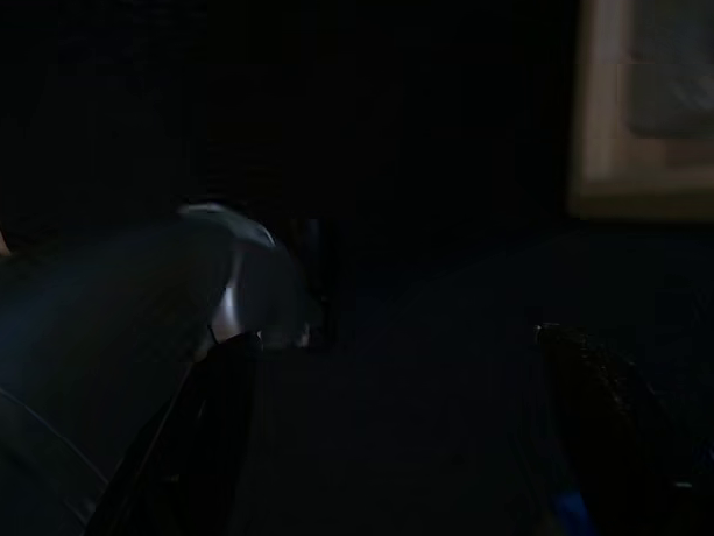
Give the depth of the spot at (213, 256) relative to the camera. Report lengths in mm.
=> approx. 255mm
Calculate the distance from the spot at (168, 471) to the spot at (288, 297). Report lengths in mm.
=> approx. 280mm
The spot at (309, 231) and the spot at (288, 297): which is further from the camera?
=> the spot at (309, 231)
Depth reading at the spot at (7, 237)? Report lengths in mm.
=> approx. 692mm
How far is the spot at (213, 256) located from the spot at (309, 231)? Report lengths in mm.
=> approx. 377mm
I need to know: is the spot at (474, 325) over 400mm from the camera?
=> yes
Distance of the spot at (414, 314) relative to the spot at (474, 325)? Report lengths in mm.
=> approx. 85mm
How far is the spot at (414, 314) from me, looking through this camera? Report lengths in mm.
=> approx. 651mm
